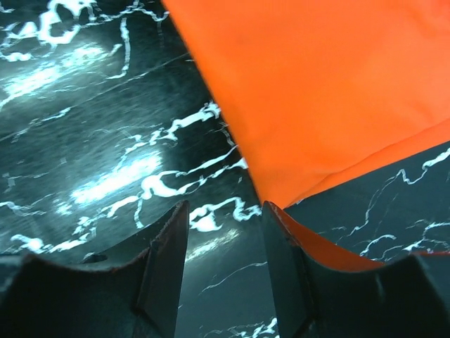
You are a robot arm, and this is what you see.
L/R of the orange cloth at column 330, row 89 w.r.t. gripper: right
tool tip to the orange cloth at column 330, row 89 along axis (inches): 3.5
